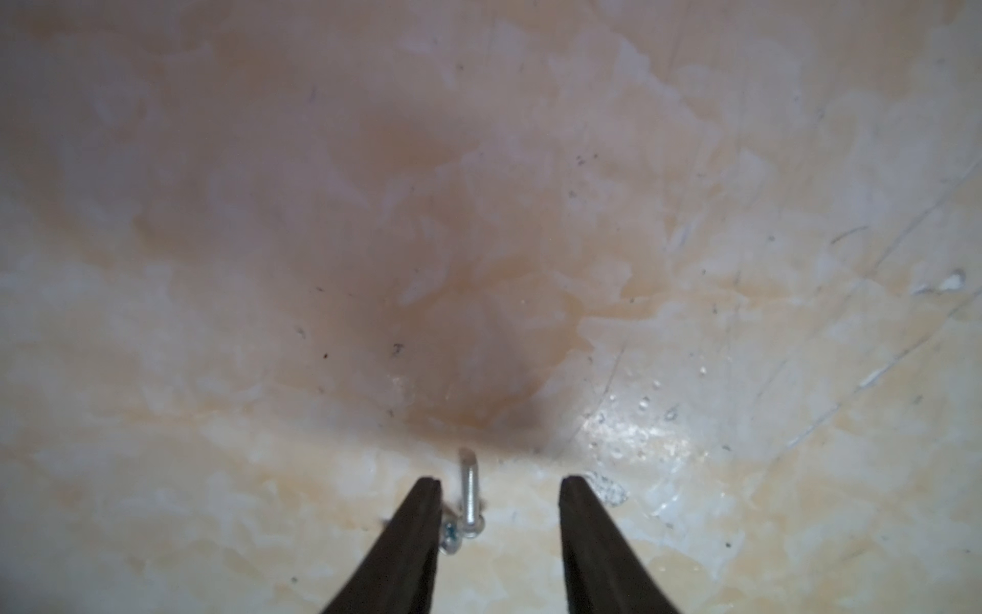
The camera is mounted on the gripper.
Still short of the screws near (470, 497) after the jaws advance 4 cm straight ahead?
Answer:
No
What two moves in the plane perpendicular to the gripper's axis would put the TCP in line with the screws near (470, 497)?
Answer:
Left: 0.9 cm, down: 2.3 cm
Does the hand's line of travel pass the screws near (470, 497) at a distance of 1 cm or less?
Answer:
No
